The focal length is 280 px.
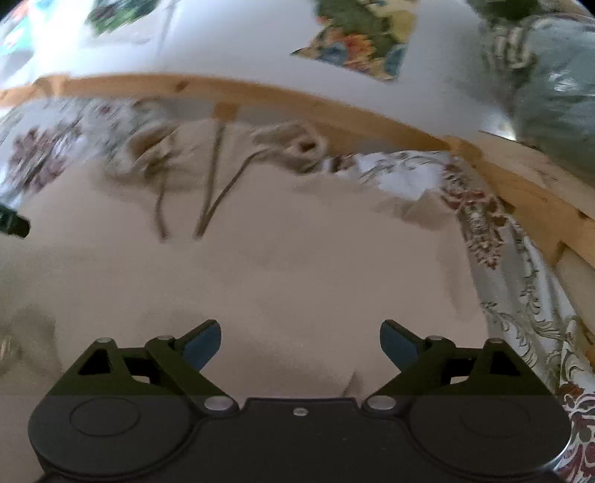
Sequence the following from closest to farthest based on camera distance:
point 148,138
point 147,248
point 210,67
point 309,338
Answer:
point 309,338
point 147,248
point 148,138
point 210,67

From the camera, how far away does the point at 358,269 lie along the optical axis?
0.952ft

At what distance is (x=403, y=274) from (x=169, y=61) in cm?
65.4

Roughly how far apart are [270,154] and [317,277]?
22.4cm

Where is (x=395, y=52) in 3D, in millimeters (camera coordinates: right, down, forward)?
(213, -461, 479)

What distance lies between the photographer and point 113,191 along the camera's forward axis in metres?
0.322

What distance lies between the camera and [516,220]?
1.200 feet

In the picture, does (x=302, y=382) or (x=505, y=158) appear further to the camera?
(x=505, y=158)

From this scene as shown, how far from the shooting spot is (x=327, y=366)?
7.92 inches

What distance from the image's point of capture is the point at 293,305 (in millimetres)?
248

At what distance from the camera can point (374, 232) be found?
1.088 ft

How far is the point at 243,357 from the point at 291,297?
0.249ft

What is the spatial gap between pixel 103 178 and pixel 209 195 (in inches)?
7.50

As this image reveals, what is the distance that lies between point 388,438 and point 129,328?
0.217 meters

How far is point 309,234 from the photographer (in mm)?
319

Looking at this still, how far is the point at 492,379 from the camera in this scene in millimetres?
56

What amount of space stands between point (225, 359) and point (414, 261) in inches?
8.87

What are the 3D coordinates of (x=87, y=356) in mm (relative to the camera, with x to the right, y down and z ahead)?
(-68, 32, 65)

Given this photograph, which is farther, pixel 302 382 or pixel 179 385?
pixel 302 382

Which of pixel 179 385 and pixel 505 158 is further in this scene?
pixel 505 158

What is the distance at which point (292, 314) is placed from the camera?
0.790ft

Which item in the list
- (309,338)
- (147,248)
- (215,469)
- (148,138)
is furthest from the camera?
(148,138)

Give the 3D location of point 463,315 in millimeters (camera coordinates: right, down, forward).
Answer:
(167, 61, 248)
